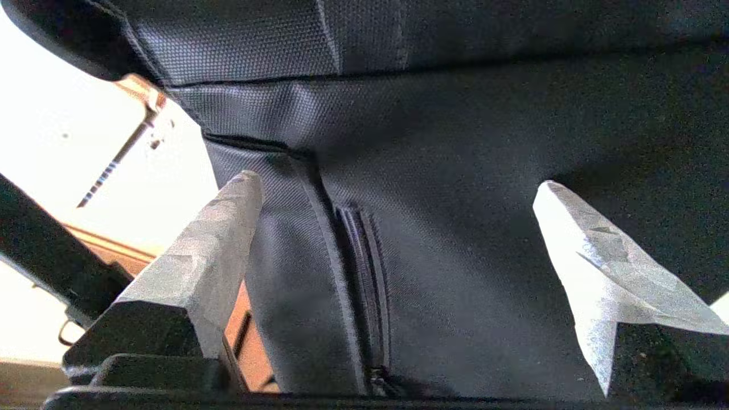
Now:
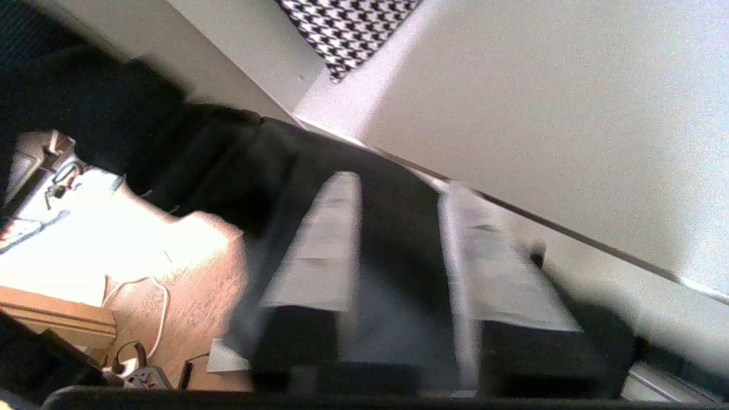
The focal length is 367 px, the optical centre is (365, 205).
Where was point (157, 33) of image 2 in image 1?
out of view
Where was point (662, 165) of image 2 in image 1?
out of view
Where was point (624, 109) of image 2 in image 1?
out of view
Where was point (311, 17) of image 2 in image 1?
out of view
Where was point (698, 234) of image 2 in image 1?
out of view
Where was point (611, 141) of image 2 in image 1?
out of view
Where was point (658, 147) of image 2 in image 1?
out of view
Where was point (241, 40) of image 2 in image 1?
out of view
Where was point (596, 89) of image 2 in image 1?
out of view
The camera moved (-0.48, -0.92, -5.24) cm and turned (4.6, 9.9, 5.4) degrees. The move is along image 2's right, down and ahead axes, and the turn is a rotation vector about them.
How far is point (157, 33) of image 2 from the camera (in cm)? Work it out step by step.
Same point in image 1: out of view, so can't triangulate
Estimated depth ≈ 40.8 cm
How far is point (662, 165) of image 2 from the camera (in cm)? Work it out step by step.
Same point in image 1: out of view, so can't triangulate
Estimated depth ≈ 27.1 cm
